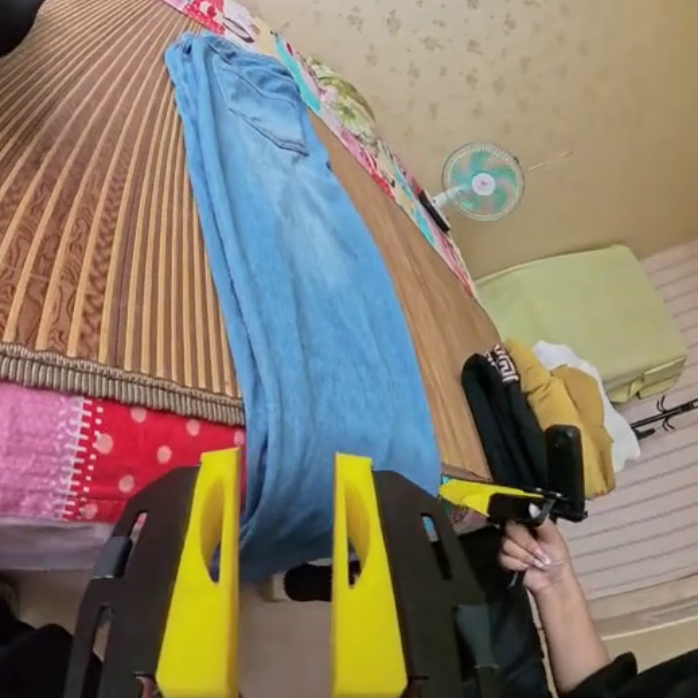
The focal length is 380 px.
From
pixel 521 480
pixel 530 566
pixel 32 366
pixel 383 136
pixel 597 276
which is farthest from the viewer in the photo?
pixel 597 276

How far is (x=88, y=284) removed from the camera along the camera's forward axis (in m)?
0.153

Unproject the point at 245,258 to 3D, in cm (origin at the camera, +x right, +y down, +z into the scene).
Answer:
(-6.7, -6.2, 25.2)

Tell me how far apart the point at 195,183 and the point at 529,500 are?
417 millimetres

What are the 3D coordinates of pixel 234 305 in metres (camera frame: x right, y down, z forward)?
(-0.067, -0.028, 0.223)

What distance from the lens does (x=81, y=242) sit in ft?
0.530

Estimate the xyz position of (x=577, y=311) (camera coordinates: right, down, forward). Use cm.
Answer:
(134.1, -29.4, 209.9)

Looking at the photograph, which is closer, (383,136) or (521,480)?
(521,480)

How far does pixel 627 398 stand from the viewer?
2012 millimetres

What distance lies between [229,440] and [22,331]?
0.110 meters

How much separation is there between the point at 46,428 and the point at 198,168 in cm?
23.8

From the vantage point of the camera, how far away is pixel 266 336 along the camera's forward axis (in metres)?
0.224

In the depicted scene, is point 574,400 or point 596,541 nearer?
point 574,400

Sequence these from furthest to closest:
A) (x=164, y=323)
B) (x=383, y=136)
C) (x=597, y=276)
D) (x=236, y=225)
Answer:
(x=597, y=276) → (x=383, y=136) → (x=236, y=225) → (x=164, y=323)

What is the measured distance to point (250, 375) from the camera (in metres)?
0.200

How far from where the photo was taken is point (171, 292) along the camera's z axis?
19.5 cm

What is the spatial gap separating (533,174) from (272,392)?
2.062m

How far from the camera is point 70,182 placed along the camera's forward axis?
175mm

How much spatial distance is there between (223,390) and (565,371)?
743mm

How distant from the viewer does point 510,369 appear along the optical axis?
0.644m

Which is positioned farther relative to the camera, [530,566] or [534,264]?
[534,264]

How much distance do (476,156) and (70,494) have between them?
1.686 m

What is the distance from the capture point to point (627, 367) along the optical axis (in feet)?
6.183
